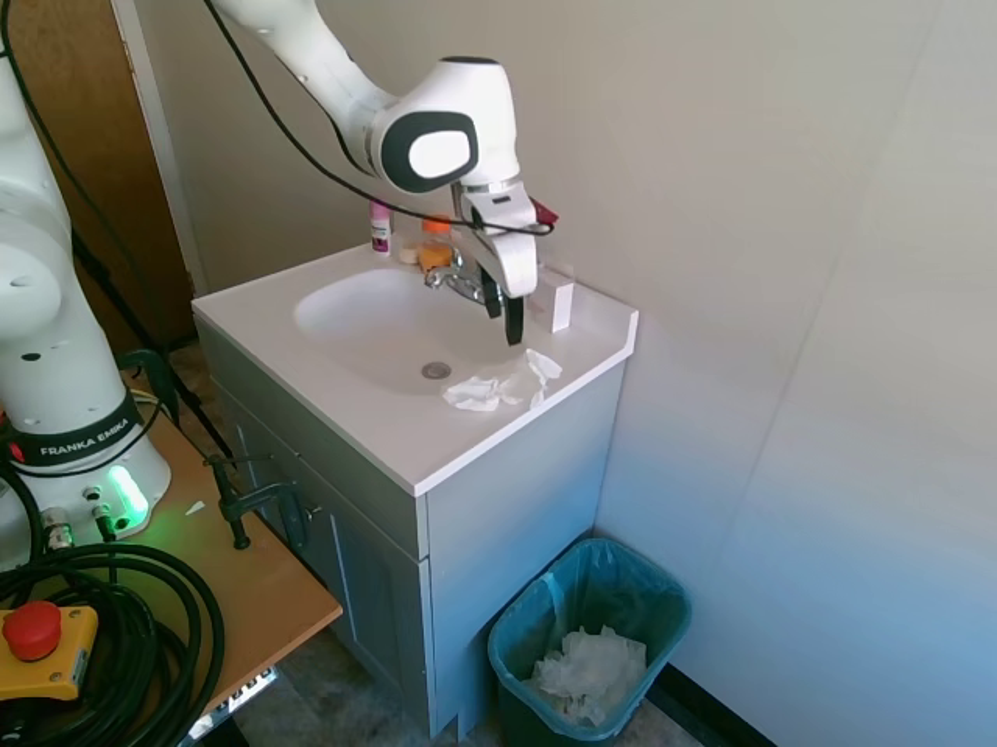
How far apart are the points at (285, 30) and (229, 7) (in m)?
0.066
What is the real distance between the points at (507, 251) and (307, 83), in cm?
28.6
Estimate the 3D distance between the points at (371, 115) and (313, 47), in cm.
8.8
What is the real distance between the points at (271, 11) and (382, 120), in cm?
14.0
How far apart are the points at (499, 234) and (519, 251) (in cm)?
3.1
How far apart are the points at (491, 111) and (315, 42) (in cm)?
19.9
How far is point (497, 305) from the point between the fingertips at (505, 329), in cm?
4.4
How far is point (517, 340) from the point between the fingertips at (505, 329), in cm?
4.8
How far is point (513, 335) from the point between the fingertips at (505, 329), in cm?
5.2
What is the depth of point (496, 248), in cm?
70.0
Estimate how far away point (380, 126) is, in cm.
64.4
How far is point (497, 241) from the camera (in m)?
0.700
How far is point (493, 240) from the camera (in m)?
0.701
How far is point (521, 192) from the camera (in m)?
0.724
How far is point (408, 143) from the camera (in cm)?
63.2
